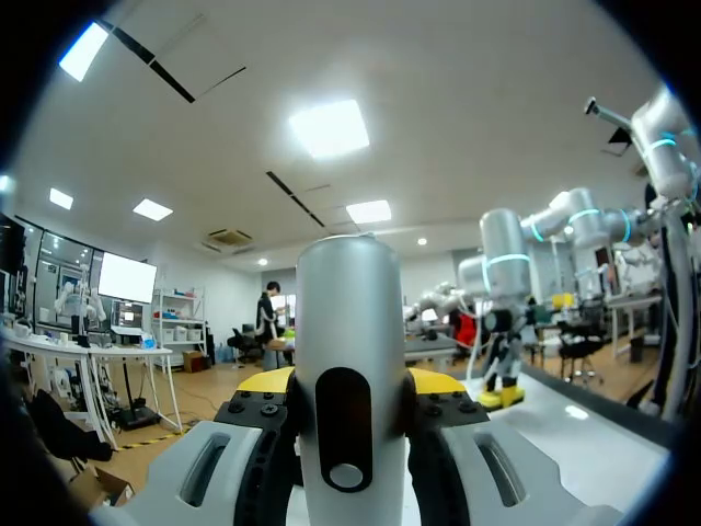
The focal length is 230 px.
### Estimate the distance between the camera and the surface at (241, 221). Measure in cm. Return JSON.
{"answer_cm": 342}

### Measure how far the surface at (320, 123) and the surface at (244, 98) are from each other. Measure in cm. Return JSON.
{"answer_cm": 70}

### I need the depth offset of the surface at (287, 289) relative to the surface at (496, 201), please. Measure in cm. Return JSON.
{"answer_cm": 255}

### Is the surface at (279, 276) or is the surface at (244, 98) the farther one from the camera? Return JSON.
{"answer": "surface at (279, 276)"}

### Between the surface at (259, 282) and the surface at (320, 123), which is nearer the lens? Return JSON.
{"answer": "surface at (320, 123)"}

### how far is the surface at (241, 221) from the surface at (259, 282) in real life
Measure in cm. Return JSON.
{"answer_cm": 280}

